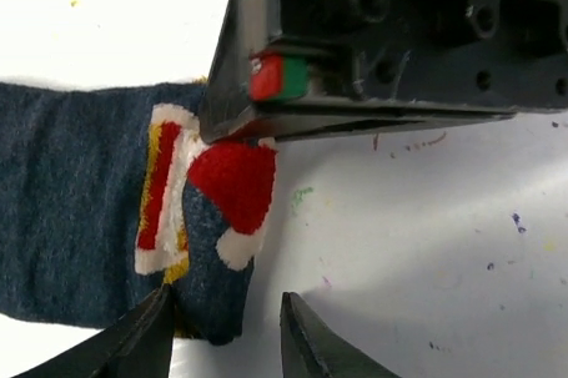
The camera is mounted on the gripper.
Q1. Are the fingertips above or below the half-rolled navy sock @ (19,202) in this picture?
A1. below

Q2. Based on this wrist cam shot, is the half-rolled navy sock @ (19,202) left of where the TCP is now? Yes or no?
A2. yes

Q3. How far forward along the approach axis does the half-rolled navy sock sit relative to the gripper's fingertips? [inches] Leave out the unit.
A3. 1.2

